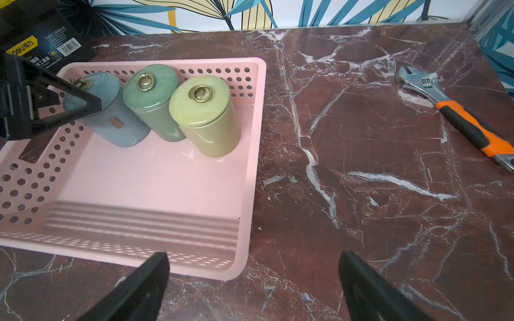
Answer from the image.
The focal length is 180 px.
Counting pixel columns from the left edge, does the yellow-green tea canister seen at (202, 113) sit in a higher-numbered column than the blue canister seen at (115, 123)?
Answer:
yes
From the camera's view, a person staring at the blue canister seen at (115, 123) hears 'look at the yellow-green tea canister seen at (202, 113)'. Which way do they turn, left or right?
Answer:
right
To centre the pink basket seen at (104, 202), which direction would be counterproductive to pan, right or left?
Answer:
right
